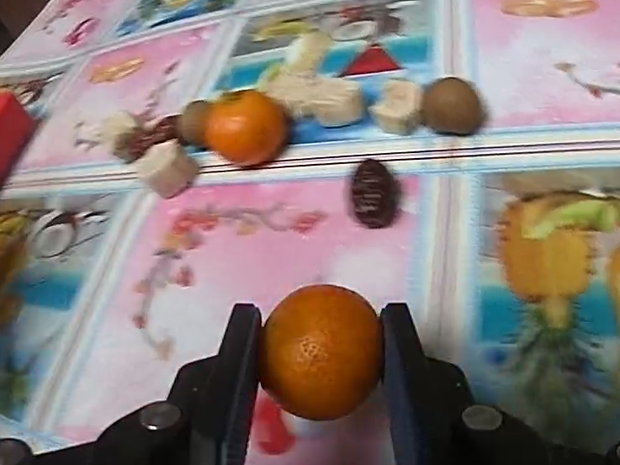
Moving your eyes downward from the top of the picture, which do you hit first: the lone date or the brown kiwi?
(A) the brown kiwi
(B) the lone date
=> A
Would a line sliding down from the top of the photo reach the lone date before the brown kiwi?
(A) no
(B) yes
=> A
